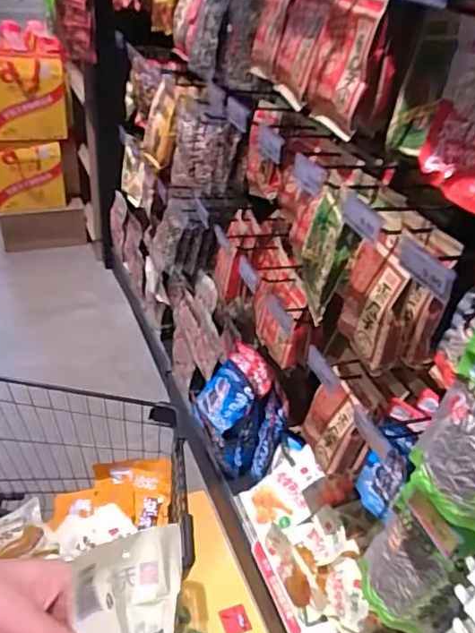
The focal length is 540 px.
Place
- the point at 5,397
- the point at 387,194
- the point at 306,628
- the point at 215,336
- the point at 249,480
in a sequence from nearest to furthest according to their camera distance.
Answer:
the point at 5,397 < the point at 387,194 < the point at 306,628 < the point at 249,480 < the point at 215,336

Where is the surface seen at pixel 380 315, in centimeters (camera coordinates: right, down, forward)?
(22.3, 0.2, 86.9)

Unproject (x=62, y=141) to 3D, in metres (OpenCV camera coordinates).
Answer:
(-0.742, -0.729, 2.294)

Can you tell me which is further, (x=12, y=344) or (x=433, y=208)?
(x=12, y=344)

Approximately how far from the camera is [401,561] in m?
0.848

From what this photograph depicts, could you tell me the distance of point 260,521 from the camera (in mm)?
1332

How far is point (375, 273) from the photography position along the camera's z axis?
89.7 cm

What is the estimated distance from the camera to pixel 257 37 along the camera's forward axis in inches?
50.21

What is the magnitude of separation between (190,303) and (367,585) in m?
1.142

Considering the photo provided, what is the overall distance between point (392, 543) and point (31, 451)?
0.652 meters

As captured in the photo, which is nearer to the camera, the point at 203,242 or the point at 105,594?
the point at 105,594

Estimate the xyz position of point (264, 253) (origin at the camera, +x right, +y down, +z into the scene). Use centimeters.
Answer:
(6.8, -15.9, 143.8)

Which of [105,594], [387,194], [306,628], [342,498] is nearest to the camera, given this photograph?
[105,594]

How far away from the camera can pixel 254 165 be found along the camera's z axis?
1.358 m

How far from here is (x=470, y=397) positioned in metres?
0.691

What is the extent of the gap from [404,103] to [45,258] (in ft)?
6.173

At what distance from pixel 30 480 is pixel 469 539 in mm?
771

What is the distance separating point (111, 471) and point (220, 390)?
62.4 cm

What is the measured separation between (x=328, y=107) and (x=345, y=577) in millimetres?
951

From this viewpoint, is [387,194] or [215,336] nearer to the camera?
[387,194]

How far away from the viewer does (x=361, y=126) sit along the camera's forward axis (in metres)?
1.031

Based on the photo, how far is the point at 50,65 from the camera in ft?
6.908

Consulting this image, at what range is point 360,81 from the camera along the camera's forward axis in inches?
39.02
